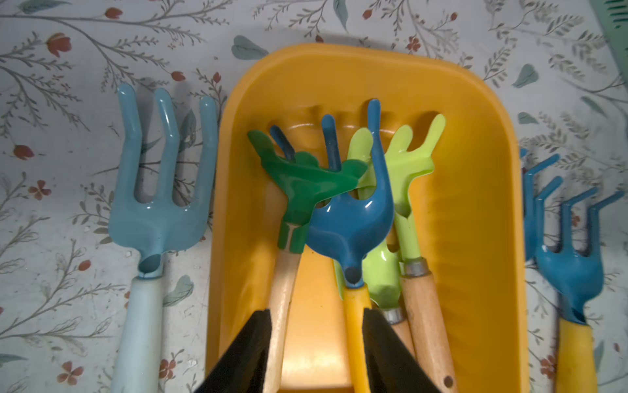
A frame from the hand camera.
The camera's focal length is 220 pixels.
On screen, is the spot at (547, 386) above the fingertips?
No.
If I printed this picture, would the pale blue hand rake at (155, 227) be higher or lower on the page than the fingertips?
Higher.
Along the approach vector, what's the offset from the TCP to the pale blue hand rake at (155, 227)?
Around 6.0 centimetres.
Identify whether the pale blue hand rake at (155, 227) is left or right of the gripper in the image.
Left.
